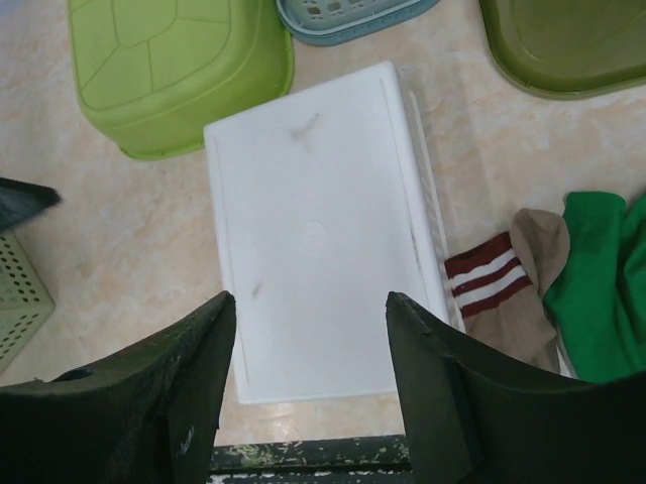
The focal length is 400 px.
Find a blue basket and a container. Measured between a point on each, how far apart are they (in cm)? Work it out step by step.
Blue basket: pixel (319, 22), depth ≈ 41.8 cm
Container: pixel (165, 68), depth ≈ 41.2 cm
Offset across the image ≈ 17.0 cm
Depth offset = 41.8 - 41.2 = 0.6 cm
Straight-line distance = sqrt(offset across the image^2 + depth offset^2) = sqrt(17.0^2 + 0.6^2) = 17.0 cm
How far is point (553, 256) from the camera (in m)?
0.321
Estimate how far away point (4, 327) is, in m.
0.511
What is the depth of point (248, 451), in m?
0.436
